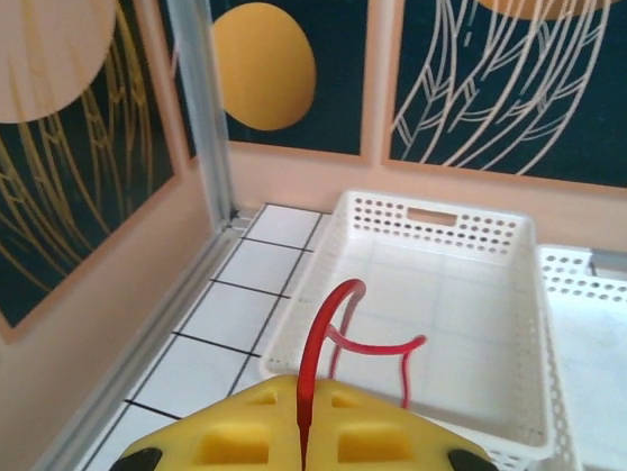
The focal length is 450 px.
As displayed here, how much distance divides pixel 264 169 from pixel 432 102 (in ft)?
0.92

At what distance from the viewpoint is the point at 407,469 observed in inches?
2.38

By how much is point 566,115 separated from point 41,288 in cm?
63.1

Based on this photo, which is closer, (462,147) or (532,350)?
(532,350)

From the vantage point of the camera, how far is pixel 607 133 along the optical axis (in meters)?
0.55

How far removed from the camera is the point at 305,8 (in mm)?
562

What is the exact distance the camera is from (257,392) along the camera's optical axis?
82mm

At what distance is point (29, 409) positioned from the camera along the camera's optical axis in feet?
1.46

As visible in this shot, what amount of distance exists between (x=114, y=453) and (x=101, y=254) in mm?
221

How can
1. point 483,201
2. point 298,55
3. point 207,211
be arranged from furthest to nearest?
point 207,211 → point 483,201 → point 298,55

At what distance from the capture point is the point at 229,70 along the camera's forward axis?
25.25 inches

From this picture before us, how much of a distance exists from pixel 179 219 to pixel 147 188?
0.10 m

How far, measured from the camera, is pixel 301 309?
50.4 cm

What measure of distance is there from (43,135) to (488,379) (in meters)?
0.52

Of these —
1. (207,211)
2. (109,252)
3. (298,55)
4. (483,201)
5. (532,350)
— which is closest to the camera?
(532,350)

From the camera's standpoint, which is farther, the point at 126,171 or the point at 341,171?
the point at 341,171

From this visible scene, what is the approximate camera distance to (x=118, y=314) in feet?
1.84

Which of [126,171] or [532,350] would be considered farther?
[126,171]

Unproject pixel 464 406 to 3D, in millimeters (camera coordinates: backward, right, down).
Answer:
(-466, 157, 178)

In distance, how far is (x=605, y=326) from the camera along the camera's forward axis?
54.3 cm

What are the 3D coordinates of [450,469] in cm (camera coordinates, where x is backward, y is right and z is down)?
(-6.0, 1.8, 3.2)

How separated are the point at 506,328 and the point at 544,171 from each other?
219 mm

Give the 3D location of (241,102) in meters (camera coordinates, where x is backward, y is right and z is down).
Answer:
(-0.668, -0.110, -0.200)
